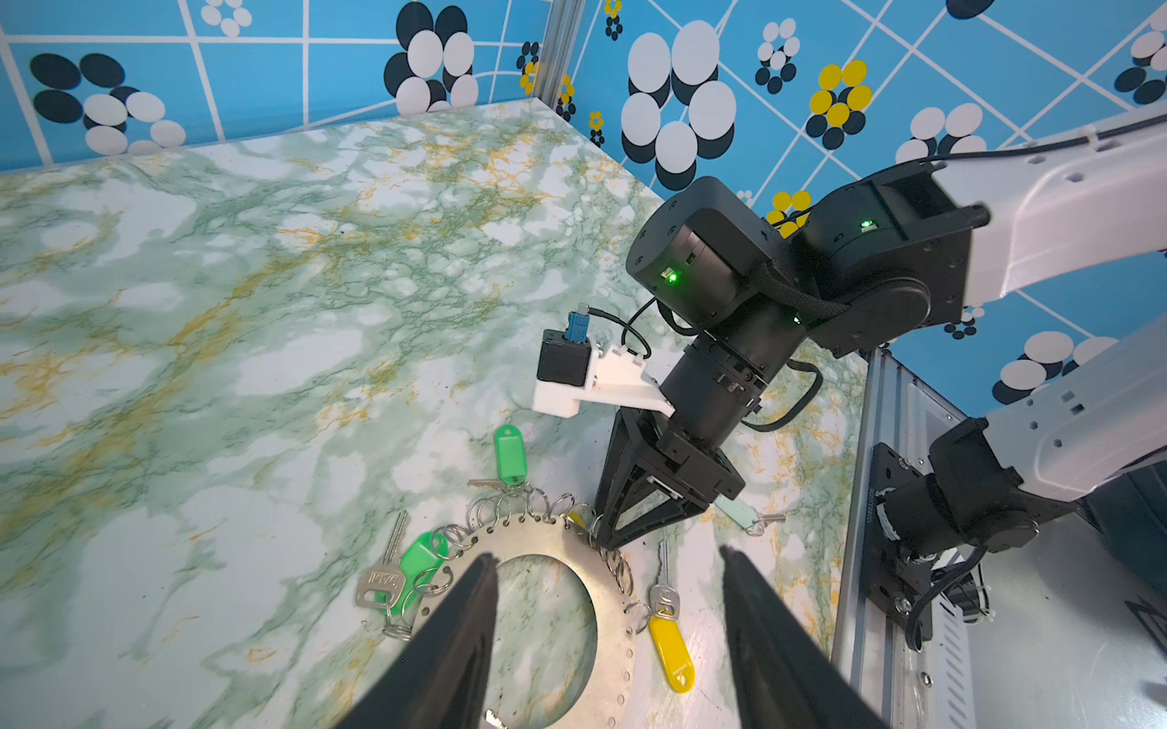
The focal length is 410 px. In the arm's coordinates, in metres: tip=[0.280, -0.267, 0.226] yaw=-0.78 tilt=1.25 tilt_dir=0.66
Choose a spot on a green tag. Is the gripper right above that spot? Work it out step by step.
Green tag: at (508, 438)
Going straight down, the gripper lands at: (470, 683)
Offset right in the image ~ -0.003 m
Offset up in the image ~ 0.145 m
Image right, in the arm's axes = (cos(yaw), sin(yaw)) = (cos(-0.78), sin(-0.78)) = (0.711, -0.703)
Image up, in the arm's axes = (-sin(yaw), cos(yaw)) = (0.703, 0.711)
Move = offset right * image right + offset up * image up = -0.003 * (0.711, -0.703) + 0.145 * (0.703, 0.711) = (0.100, 0.105) m
Target = tip + move = (0.280, -0.267) + (0.100, 0.105) = (0.380, -0.162) m
Distance to move = sqrt(0.100**2 + 0.105**2) = 0.145 m
Lined up (within 0.02 m)? 0.145 >= 0.02, so no
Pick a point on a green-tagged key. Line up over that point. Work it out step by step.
Green-tagged key: at (419, 557)
Going straight down, the gripper lands at: (470, 683)
Offset right in the image ~ -0.045 m
Offset up in the image ~ 0.058 m
Image right, in the arm's axes = (cos(yaw), sin(yaw)) = (cos(-0.78), sin(-0.78)) = (0.711, -0.703)
Image up, in the arm's axes = (-sin(yaw), cos(yaw)) = (0.703, 0.711)
Move = offset right * image right + offset up * image up = -0.045 * (0.711, -0.703) + 0.058 * (0.703, 0.711) = (0.009, 0.073) m
Target = tip + move = (0.280, -0.267) + (0.009, 0.073) = (0.289, -0.194) m
Distance to move = sqrt(0.009**2 + 0.073**2) = 0.074 m
Lined up before moving (within 0.02 m)? 0.074 >= 0.02, so no
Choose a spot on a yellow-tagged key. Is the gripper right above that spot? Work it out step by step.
Yellow-tagged key: at (666, 631)
Going straight down, the gripper lands at: (470, 683)
Offset right in the image ~ 0.130 m
Offset up in the image ~ 0.031 m
Image right, in the arm's axes = (cos(yaw), sin(yaw)) = (cos(-0.78), sin(-0.78)) = (0.711, -0.703)
Image up, in the arm's axes = (-sin(yaw), cos(yaw)) = (0.703, 0.711)
Move = offset right * image right + offset up * image up = 0.130 * (0.711, -0.703) + 0.031 * (0.703, 0.711) = (0.114, -0.069) m
Target = tip + move = (0.280, -0.267) + (0.114, -0.069) = (0.394, -0.336) m
Distance to move = sqrt(0.114**2 + (-0.069)**2) = 0.133 m
Lined up (within 0.02 m)? 0.133 >= 0.02, so no
